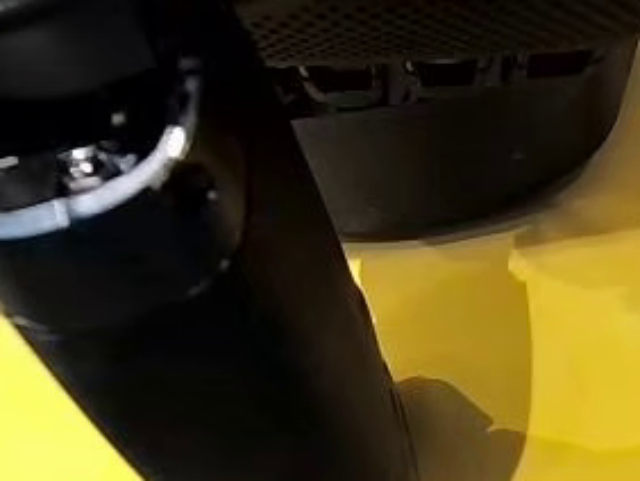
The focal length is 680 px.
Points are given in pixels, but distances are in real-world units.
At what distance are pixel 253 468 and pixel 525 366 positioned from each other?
0.070 m

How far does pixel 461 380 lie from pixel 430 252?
5.2cm

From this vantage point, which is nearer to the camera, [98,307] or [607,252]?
[98,307]

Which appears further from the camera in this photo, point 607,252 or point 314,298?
point 607,252

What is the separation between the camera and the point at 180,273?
2.35 inches

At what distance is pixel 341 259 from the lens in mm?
72

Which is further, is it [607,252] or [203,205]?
[607,252]

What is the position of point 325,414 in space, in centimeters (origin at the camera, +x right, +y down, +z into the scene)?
(0.1, 1.8, 7.0)

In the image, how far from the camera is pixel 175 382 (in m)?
0.061

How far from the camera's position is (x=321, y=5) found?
69 millimetres

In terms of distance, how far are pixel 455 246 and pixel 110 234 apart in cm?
12.3

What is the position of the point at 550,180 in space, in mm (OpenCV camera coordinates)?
(60, -16, 176)

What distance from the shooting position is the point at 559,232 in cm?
15.9

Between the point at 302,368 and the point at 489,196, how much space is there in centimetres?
11.3

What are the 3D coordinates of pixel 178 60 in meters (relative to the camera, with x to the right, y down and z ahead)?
(-0.012, -0.015, 0.061)

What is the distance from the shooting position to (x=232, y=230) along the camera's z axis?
61mm

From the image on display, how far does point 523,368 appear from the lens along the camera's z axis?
0.401 feet

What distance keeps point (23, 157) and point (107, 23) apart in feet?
0.048

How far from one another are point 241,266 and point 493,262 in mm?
108

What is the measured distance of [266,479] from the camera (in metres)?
0.070

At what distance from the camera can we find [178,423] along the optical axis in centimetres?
6.4
